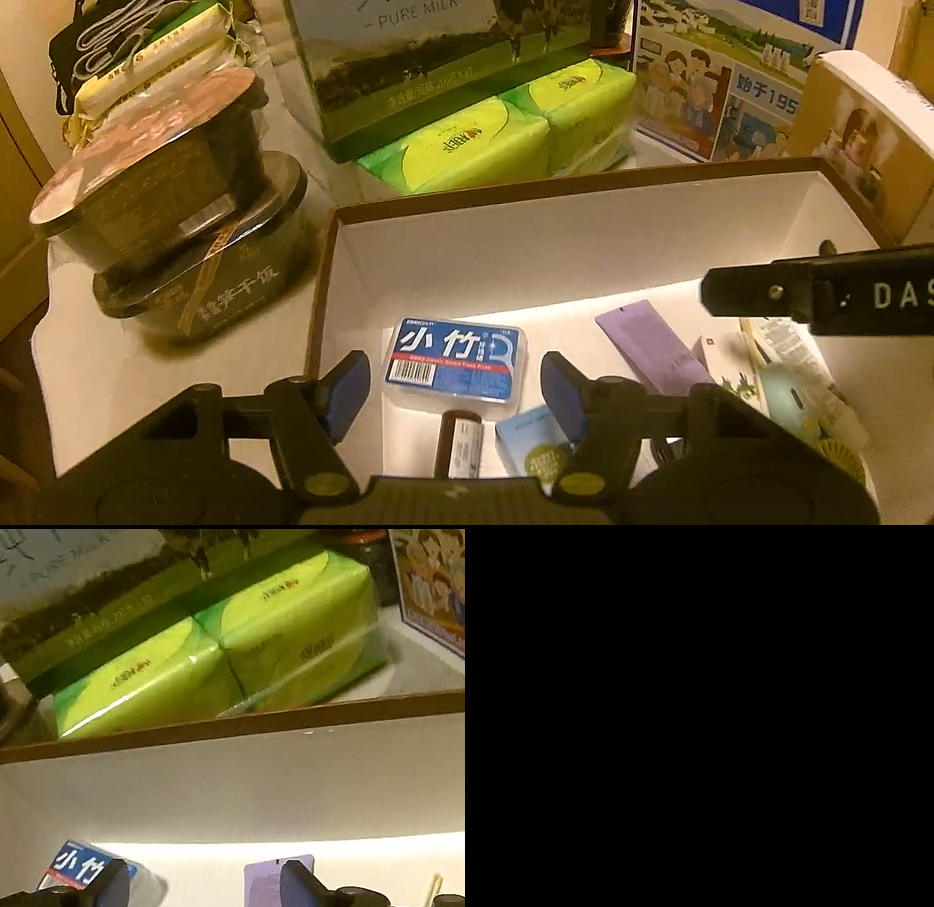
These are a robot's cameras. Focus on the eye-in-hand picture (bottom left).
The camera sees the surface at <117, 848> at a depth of 33 centimeters.
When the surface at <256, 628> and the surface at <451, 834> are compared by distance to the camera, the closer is the surface at <451, 834>.
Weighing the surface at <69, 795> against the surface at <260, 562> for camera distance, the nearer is the surface at <69, 795>.
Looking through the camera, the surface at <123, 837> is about 32 centimeters away.
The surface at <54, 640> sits 33 centimeters from the camera.
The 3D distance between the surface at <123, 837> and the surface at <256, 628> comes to 18 centimeters.
